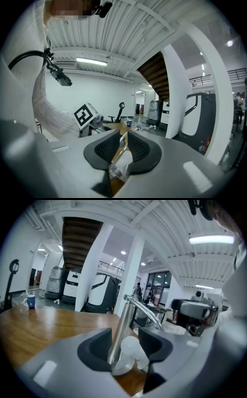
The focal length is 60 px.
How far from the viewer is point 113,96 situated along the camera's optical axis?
129.37 inches

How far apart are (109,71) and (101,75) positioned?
559mm

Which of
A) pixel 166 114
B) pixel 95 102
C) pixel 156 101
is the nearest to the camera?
pixel 166 114

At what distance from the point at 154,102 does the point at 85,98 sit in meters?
3.282

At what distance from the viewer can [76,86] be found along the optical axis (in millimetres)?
2429

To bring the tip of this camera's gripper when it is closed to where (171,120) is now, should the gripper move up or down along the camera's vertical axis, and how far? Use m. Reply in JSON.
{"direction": "down", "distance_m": 0.360}

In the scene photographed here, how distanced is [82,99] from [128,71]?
2654mm

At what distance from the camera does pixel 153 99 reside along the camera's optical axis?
3389 mm

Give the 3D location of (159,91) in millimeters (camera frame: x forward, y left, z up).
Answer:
(2801, -1869, 443)

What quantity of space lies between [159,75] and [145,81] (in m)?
1.334

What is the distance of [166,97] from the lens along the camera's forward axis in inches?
105.10

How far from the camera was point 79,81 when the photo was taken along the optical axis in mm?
2514

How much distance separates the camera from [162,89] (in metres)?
2.491

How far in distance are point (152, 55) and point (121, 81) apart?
232.3 cm

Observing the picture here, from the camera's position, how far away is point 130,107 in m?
3.704

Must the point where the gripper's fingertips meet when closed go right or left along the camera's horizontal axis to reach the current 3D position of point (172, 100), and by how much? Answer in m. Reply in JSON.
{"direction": "right", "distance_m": 1.001}

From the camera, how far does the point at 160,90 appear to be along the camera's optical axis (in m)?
2.599

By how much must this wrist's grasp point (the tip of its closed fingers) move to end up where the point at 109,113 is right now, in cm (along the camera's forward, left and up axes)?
(299.1, 79.0, -69.7)

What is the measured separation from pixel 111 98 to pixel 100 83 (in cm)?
100.6

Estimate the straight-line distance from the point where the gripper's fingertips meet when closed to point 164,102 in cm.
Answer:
216.5

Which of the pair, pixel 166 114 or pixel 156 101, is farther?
pixel 156 101

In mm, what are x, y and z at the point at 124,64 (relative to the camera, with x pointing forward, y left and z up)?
(2450, -6, 1636)

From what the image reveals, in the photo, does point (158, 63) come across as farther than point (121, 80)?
No

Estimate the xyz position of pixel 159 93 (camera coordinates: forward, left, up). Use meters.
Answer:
(2.868, -1.911, 0.390)

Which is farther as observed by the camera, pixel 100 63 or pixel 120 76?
pixel 120 76

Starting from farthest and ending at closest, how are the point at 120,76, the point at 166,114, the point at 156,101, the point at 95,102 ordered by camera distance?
the point at 120,76, the point at 95,102, the point at 156,101, the point at 166,114

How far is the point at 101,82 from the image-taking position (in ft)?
10.032
